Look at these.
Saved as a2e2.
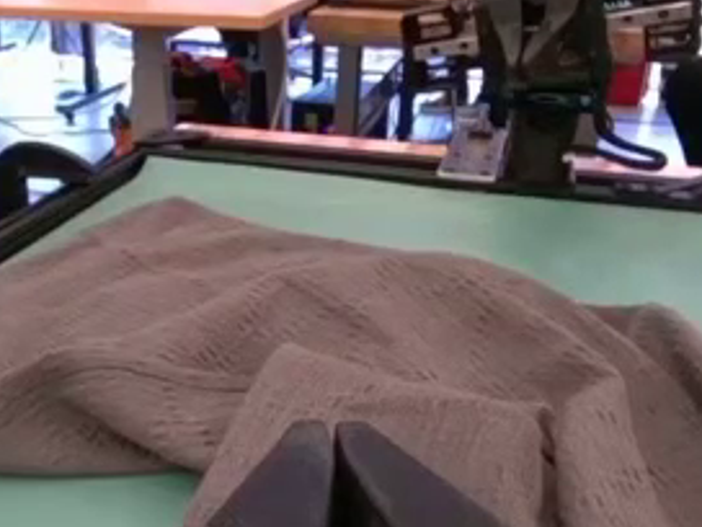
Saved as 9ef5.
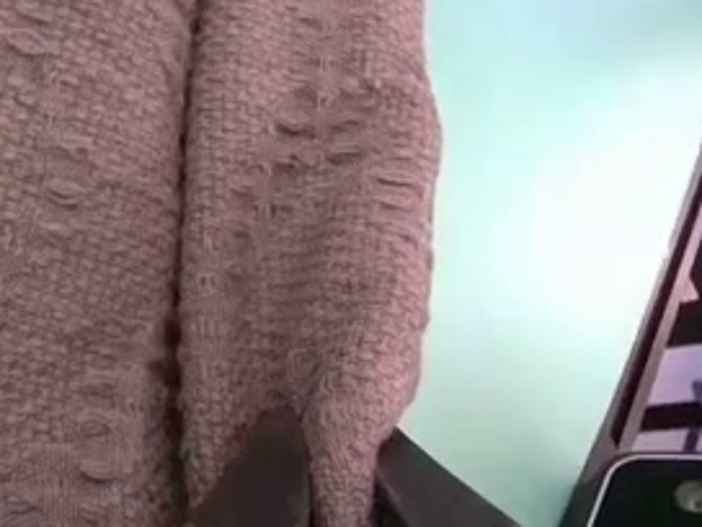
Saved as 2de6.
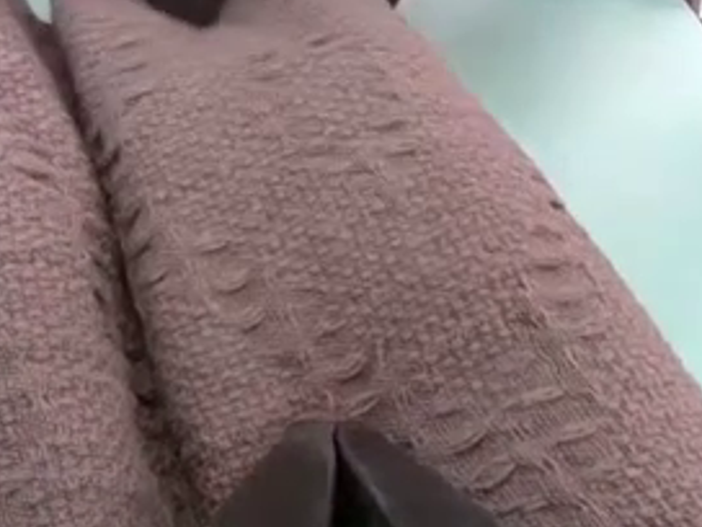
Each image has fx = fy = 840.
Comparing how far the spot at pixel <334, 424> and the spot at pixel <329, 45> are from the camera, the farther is the spot at pixel <329, 45>.
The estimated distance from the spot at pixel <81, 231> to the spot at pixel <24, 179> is 0.6 inches.
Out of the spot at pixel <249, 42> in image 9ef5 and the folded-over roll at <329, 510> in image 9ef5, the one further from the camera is the spot at pixel <249, 42> in image 9ef5.
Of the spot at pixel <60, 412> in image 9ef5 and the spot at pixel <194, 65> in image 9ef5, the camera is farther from the spot at pixel <194, 65> in image 9ef5.
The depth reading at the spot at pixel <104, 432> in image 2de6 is 4.7 inches.
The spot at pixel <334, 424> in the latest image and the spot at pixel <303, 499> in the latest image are 1.0 inches apart.
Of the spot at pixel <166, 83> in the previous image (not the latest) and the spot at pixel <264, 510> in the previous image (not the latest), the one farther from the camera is the spot at pixel <166, 83> in the previous image (not the latest).
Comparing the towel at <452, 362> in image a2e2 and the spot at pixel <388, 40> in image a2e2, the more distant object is the spot at pixel <388, 40> in image a2e2.
